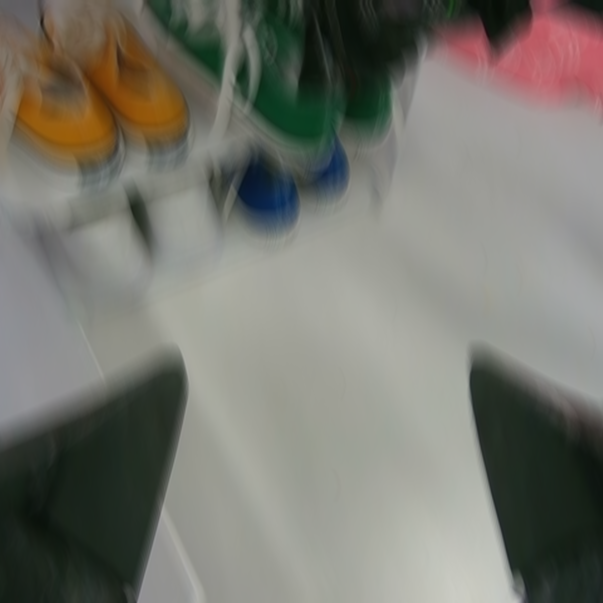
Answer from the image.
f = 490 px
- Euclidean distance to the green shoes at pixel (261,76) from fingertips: 14.4 in.
